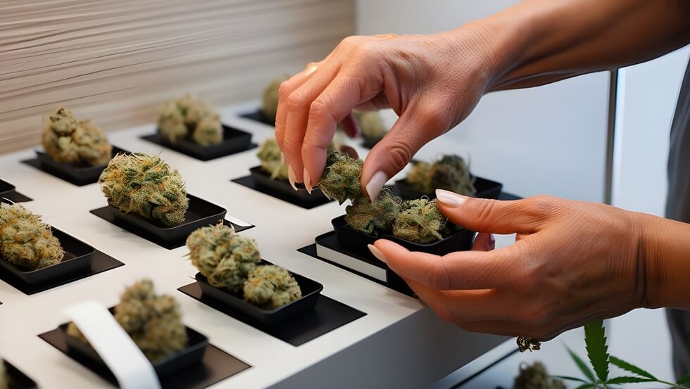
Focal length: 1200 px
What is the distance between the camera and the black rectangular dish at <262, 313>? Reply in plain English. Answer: 71.6 cm from the camera.
